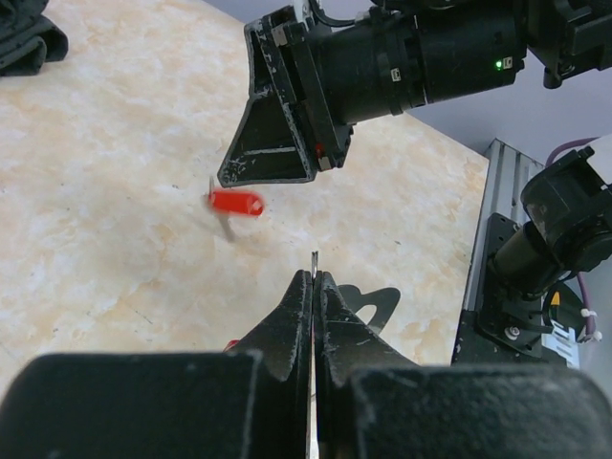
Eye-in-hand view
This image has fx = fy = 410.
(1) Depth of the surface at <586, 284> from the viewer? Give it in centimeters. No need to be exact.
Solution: Around 50 cm
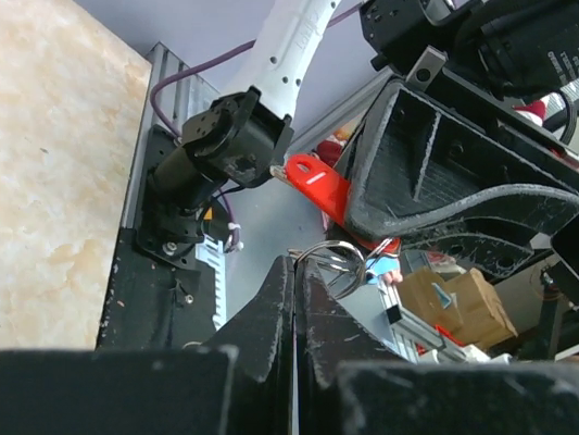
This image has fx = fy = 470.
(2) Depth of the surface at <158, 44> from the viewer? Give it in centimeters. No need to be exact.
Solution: Around 71 cm
